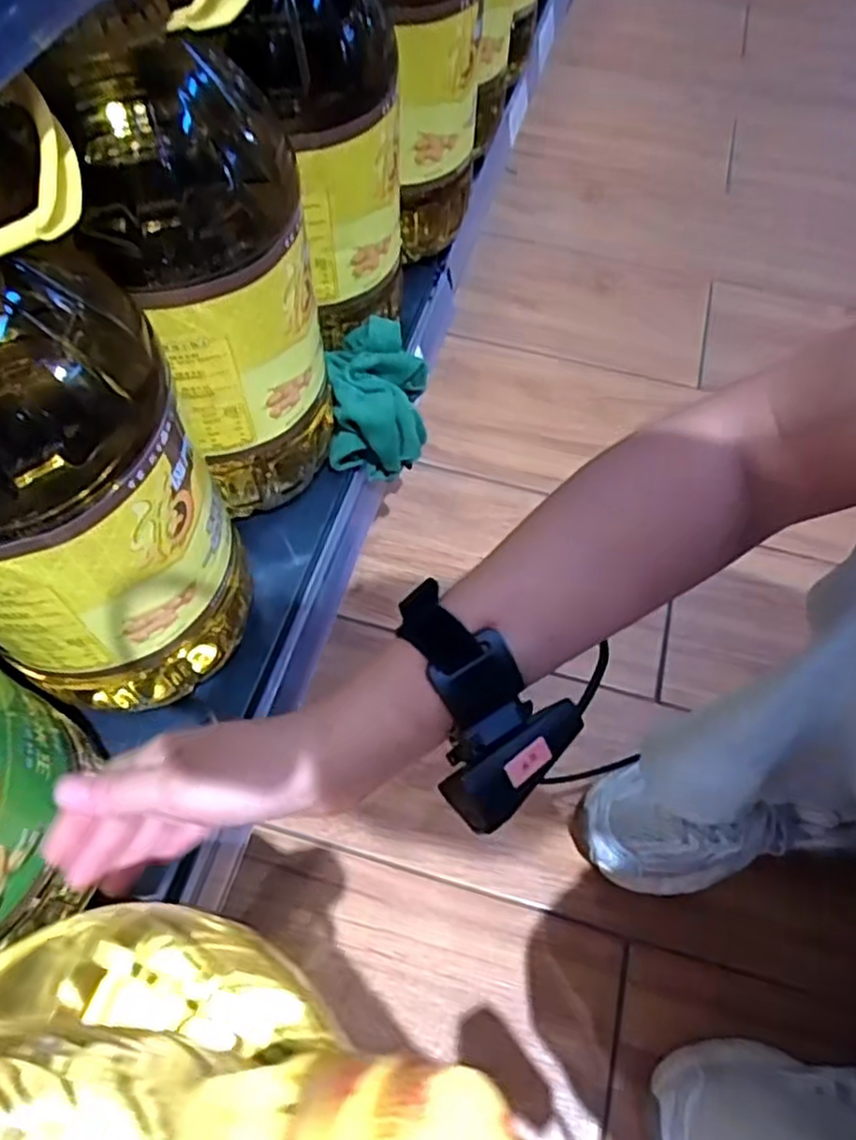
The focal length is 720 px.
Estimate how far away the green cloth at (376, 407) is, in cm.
58.6
